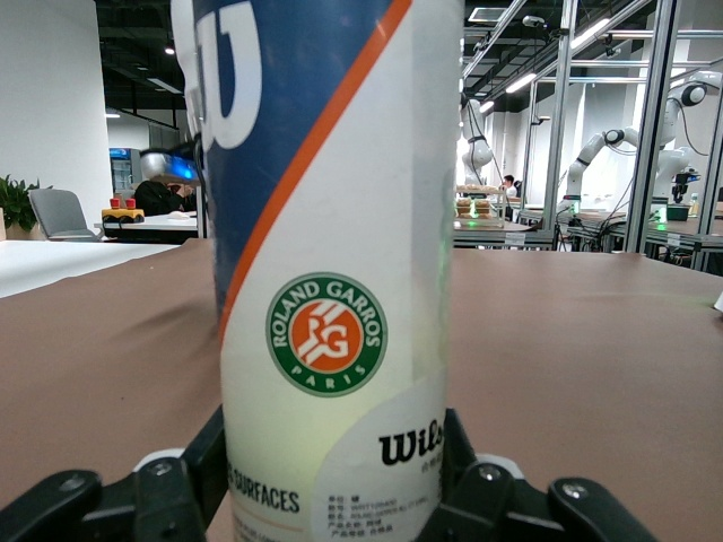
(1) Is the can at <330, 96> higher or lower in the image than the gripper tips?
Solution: Higher
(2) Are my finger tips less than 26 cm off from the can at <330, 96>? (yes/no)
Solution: Yes
